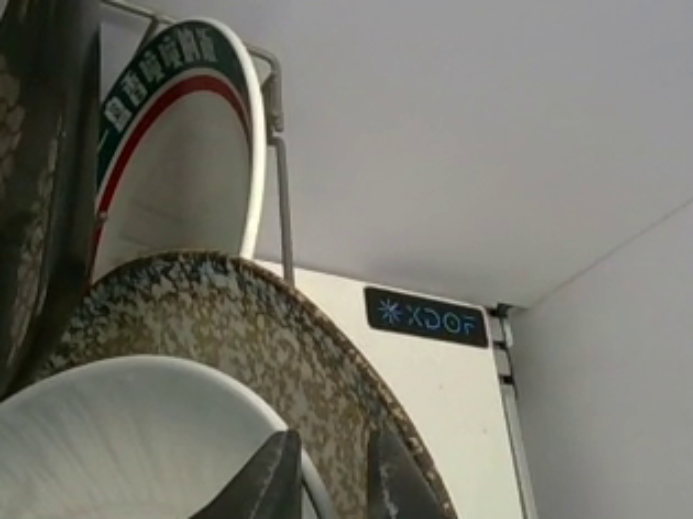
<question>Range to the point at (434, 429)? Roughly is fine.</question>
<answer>~59 cm</answer>
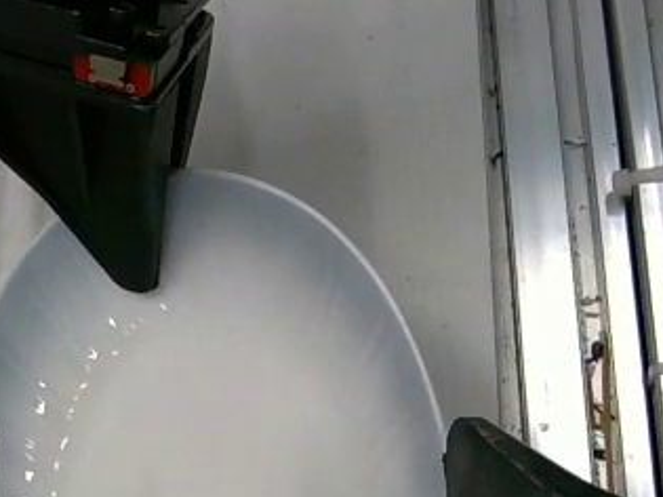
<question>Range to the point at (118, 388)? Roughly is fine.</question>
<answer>~29 cm</answer>
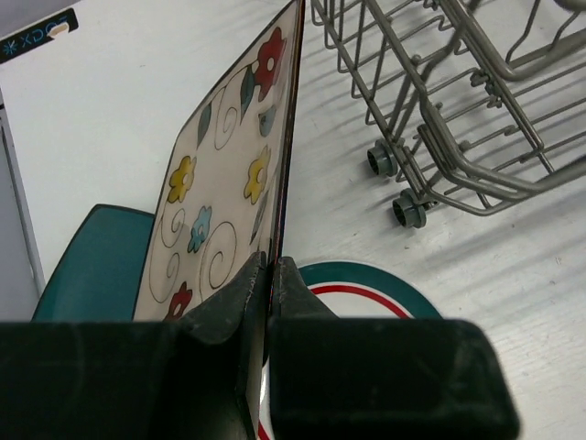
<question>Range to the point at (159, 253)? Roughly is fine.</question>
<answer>~30 cm</answer>
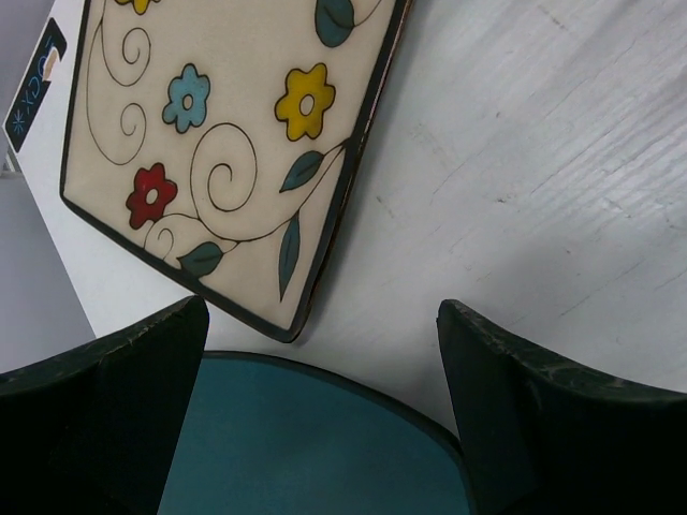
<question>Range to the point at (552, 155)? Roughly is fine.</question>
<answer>~14 cm</answer>
